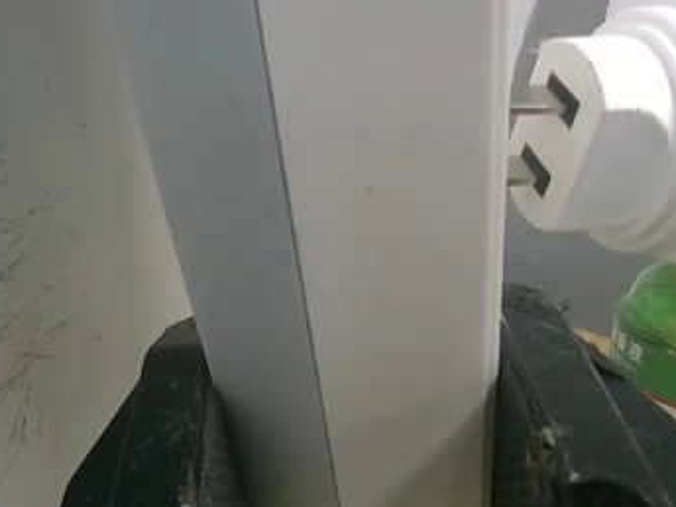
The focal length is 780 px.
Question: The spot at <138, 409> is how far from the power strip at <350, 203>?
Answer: 29mm

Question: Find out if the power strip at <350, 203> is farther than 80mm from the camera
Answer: no

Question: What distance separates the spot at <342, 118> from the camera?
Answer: 61mm

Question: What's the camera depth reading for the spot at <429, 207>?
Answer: 65mm

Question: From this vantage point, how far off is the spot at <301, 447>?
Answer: 75mm

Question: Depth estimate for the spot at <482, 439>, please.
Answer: 77mm

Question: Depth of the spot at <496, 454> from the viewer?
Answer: 79mm

